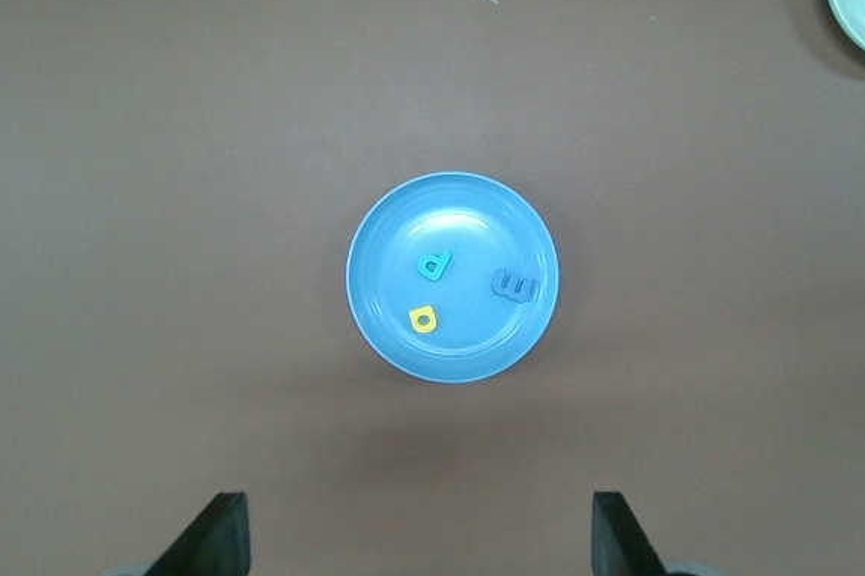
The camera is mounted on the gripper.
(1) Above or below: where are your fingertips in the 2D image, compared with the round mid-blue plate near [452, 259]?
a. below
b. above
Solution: a. below
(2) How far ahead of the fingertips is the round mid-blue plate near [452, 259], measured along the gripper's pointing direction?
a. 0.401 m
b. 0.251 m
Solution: a. 0.401 m
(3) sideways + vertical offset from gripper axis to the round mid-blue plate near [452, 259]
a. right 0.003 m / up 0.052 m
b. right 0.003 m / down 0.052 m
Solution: a. right 0.003 m / up 0.052 m
